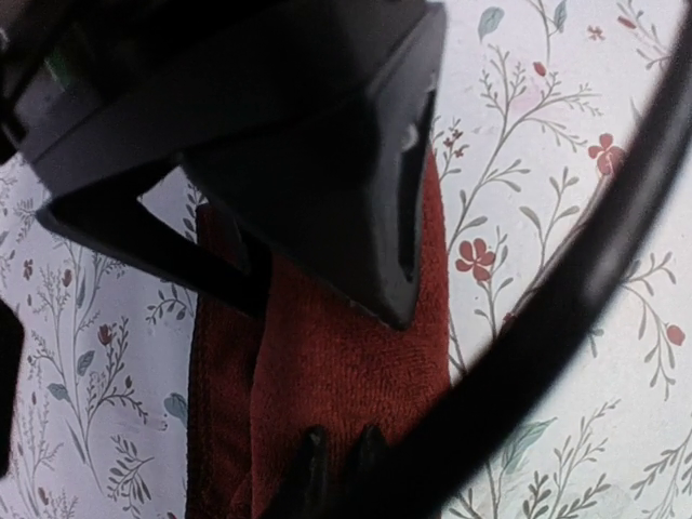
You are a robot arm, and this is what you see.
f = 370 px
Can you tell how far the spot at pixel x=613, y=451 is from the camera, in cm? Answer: 10 cm
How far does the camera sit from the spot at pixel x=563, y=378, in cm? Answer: 11 cm
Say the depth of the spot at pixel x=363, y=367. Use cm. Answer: 9 cm
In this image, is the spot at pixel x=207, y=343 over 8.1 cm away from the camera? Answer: yes
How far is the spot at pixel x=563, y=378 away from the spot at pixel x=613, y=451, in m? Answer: 0.04 m
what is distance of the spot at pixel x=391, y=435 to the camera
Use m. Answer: 0.08 m
